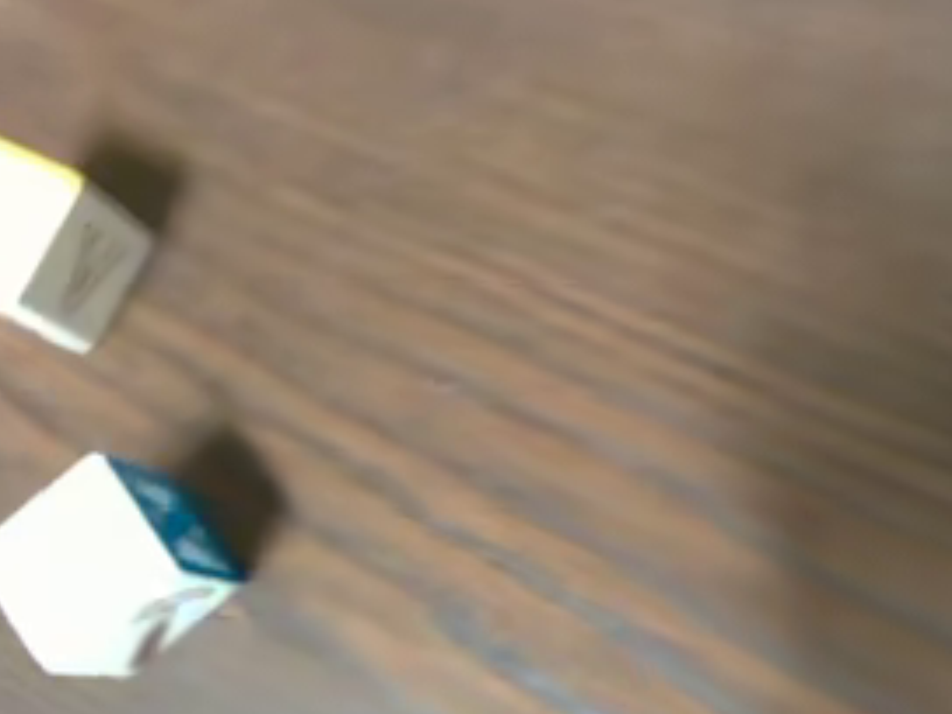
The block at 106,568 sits 8.2 inches from the camera.
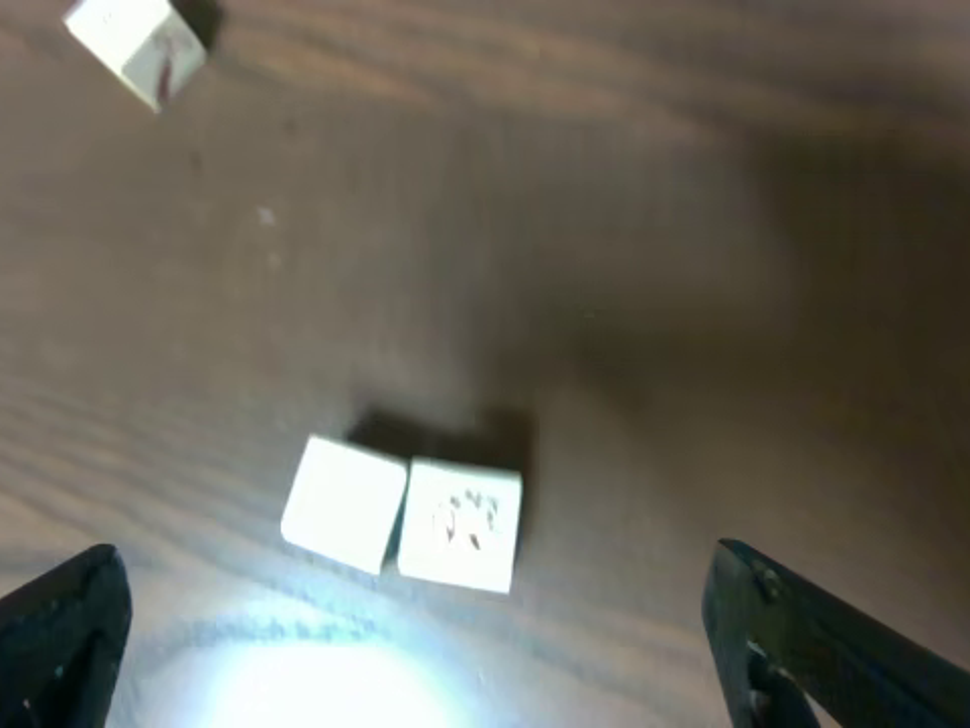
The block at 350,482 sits 7.3 inches from the camera.
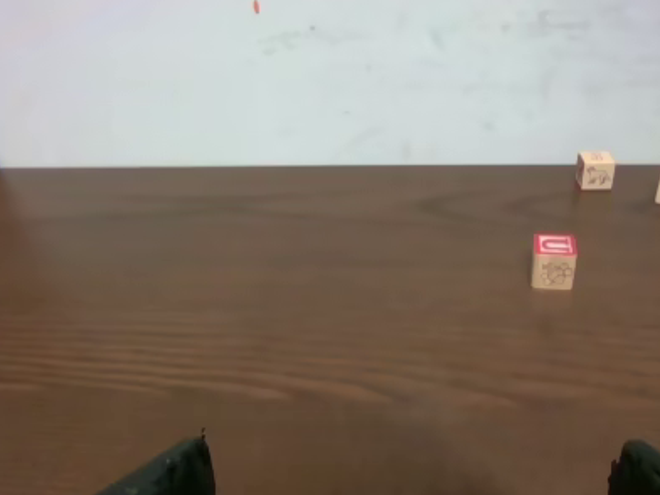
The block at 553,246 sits 15.6 inches from the camera.
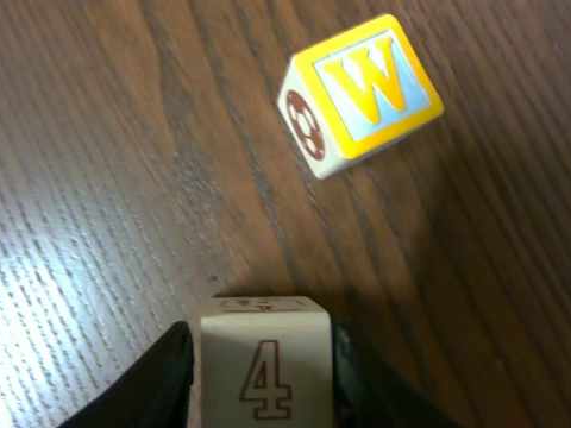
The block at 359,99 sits 3.7 inches from the camera.
